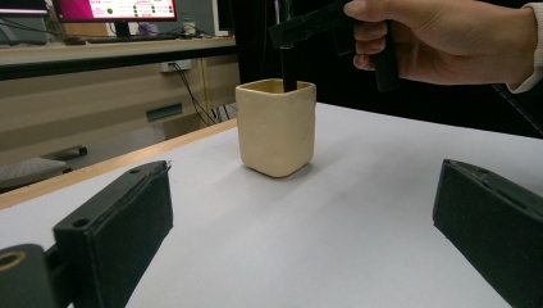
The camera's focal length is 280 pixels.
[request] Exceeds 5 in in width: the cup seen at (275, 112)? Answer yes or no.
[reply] no
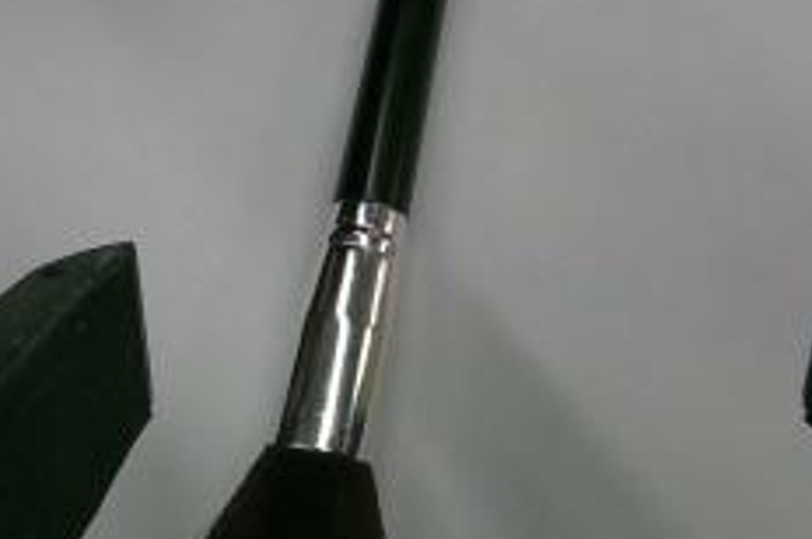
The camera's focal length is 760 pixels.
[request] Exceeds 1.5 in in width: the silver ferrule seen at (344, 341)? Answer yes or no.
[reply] no
